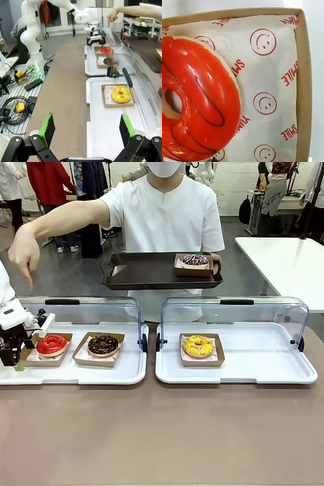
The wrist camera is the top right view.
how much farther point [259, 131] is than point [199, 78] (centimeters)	3
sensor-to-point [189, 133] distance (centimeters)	13
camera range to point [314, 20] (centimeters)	13
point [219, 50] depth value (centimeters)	14
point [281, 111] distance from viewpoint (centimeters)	14
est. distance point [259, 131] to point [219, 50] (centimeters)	7
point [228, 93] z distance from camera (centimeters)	12
